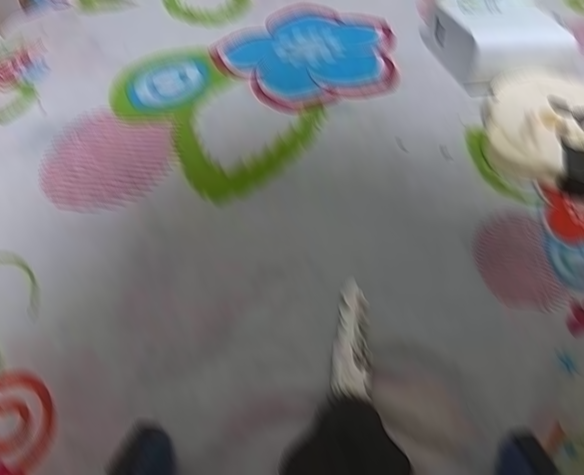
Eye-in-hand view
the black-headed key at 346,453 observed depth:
11 centimetres.
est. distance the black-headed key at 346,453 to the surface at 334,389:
2 centimetres.
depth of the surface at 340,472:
11 centimetres.
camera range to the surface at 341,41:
24 centimetres.
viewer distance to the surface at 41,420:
12 centimetres.
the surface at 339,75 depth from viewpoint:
22 centimetres.
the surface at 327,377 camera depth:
13 centimetres.
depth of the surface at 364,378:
13 centimetres.
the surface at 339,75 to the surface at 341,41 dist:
3 centimetres.
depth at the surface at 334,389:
13 centimetres.
